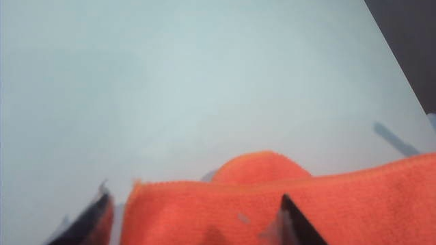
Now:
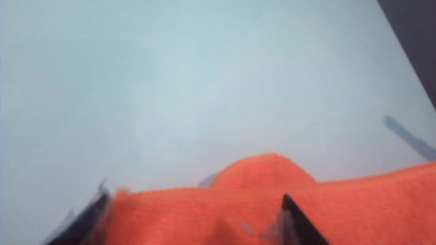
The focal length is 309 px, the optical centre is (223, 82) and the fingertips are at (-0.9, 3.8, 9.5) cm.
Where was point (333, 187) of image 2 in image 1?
[328, 181]
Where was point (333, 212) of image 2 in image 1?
[326, 203]
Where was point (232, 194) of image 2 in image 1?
[231, 188]
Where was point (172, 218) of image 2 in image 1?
[177, 211]
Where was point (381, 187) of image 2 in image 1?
[370, 180]
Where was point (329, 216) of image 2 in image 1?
[322, 207]
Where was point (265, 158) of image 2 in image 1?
[262, 155]
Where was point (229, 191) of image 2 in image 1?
[228, 185]
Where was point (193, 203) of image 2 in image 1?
[196, 196]
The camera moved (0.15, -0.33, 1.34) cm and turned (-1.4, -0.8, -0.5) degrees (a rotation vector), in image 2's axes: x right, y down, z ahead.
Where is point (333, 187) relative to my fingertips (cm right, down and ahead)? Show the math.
Same point in image 1: (328, 181)
Lens distortion: small
Corrected for the turn = (328, 181) rotated by (1.4, 0.8, 0.5) degrees = (331, 174)
Shift in y = 174 - 187 = -13 px
Pixels from centre = 174 - 82 = 92 px
Depth = (focal length * move down - pixels from centre * move ahead) / shift = (309 * (-0.33) - 92 * 1.34) / (-13) = (-101.97 - 123.28) / (-13) = -225.25 / (-13) = 17.3 cm
Right of the camera = (x - centre x) * depth / focal length = (333 - 223) * 17.3 / 309 = 6.2 cm
Down from the camera = (y - centre y) * depth / focal length = (187 - 82) * 17.3 / 309 = 5.9 cm
Offset = (right, down, depth) - fingertips = (6.2, 5.9, 17.3) - (-0.9, 3.8, 9.5) = (7.1, 2.1, 7.8) cm
Would closing now pinch that exact spot? no
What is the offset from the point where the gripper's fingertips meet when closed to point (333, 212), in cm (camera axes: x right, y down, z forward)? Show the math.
Same point in image 1: (326, 203)
Lens distortion: small
Corrected for the turn = (326, 203) rotated by (1.4, 0.8, 0.5) degrees = (329, 196)
Shift in y = 196 - 212 = -16 px
Pixels from centre = 196 - 82 = 114 px
Depth = (focal length * move down - pixels from centre * move ahead) / shift = (309 * (-0.33) - 114 * 1.34) / (-16) = (-101.97 - 152.76) / (-16) = -254.73 / (-16) = 15.9 cm
Right of the camera = (x - centre x) * depth / focal length = (333 - 223) * 15.9 / 309 = 5.7 cm
Down from the camera = (y - centre y) * depth / focal length = (212 - 82) * 15.9 / 309 = 6.7 cm
Offset = (right, down, depth) - fingertips = (5.7, 6.7, 15.9) - (-0.9, 3.8, 9.5) = (6.6, 2.9, 6.4) cm
Would closing now pinch that exact spot? no
